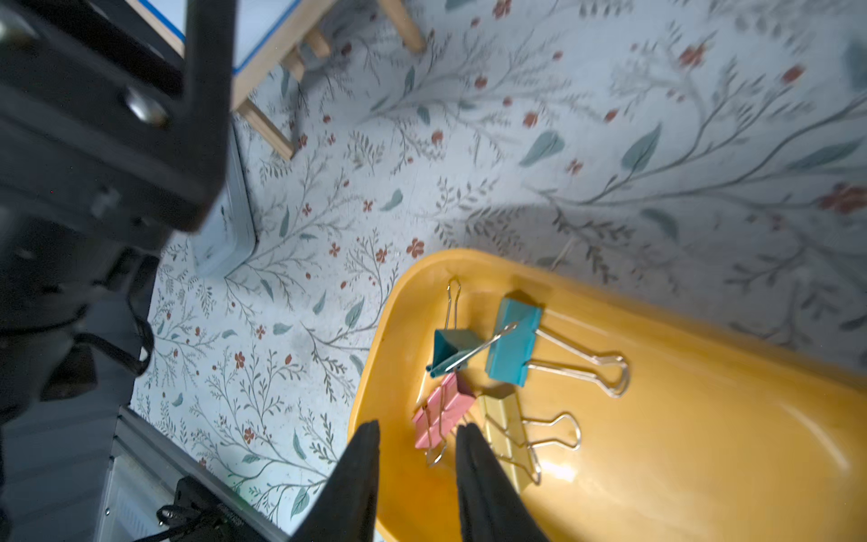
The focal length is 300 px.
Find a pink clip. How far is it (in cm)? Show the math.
Location: (440, 413)
Edges: (415, 442), (465, 384)
Size in pixels = sqrt((465 - 415)**2 + (442 - 384)**2) = 77 px
True size ~ 5.4 cm
Depth = focal length * true size / size in pixels = 300 * 5.4 / 77 = 21.0 cm
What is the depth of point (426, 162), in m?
0.267
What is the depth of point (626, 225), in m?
0.193
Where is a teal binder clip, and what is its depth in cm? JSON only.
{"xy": [510, 362], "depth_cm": 20.2}
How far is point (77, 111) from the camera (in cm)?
6.1
